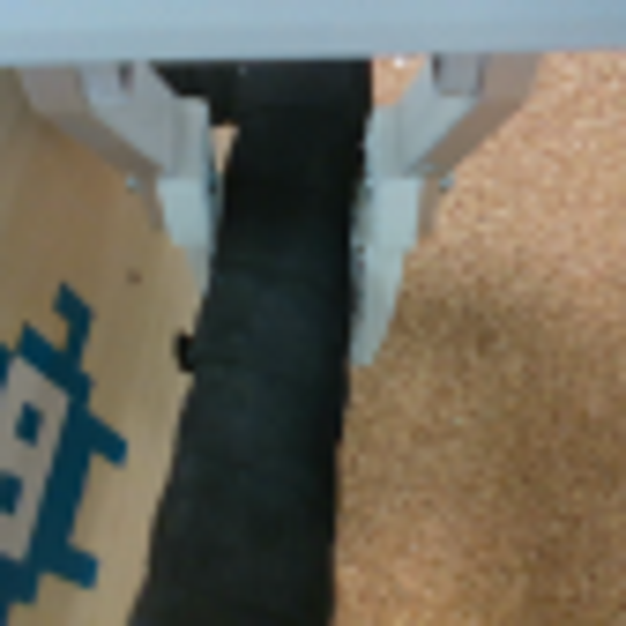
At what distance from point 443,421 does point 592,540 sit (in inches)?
2.46

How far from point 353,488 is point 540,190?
0.142 m

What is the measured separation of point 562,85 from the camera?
34.1cm

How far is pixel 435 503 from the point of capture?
0.272 meters

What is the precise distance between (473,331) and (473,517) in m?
0.070

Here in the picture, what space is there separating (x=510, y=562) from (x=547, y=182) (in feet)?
0.499

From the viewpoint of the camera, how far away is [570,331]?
0.951 feet

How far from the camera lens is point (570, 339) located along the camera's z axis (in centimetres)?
28.8

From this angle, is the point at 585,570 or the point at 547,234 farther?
the point at 547,234

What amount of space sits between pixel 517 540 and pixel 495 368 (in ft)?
0.203

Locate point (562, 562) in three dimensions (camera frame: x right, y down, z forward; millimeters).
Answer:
(78, 80, 254)

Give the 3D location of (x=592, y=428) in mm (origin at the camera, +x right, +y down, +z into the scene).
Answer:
(94, 40, 272)

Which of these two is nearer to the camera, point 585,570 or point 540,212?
point 585,570

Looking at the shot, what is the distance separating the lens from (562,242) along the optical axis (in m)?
0.307

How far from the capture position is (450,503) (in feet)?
0.889

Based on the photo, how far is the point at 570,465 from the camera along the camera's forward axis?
0.879 ft

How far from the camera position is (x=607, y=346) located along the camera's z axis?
284mm

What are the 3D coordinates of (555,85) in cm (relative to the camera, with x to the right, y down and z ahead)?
(10.1, -9.9, 34.2)

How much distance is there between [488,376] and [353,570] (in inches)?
3.32

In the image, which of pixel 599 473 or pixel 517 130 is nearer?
pixel 599 473

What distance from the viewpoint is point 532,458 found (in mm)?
272
